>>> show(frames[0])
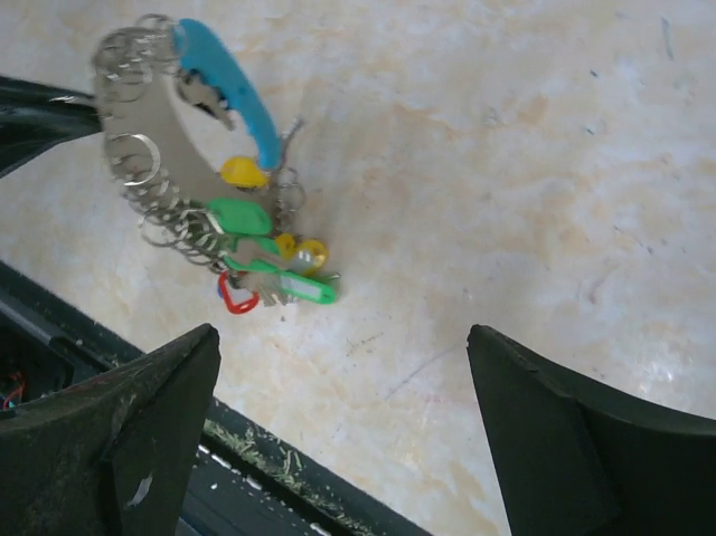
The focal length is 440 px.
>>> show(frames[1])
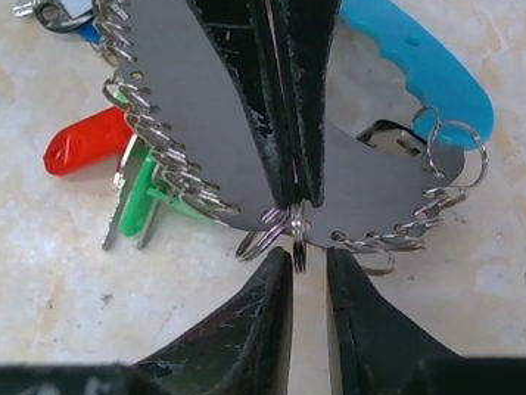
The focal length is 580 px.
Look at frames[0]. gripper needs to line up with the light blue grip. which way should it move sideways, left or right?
left
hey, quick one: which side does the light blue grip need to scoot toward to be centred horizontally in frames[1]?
left
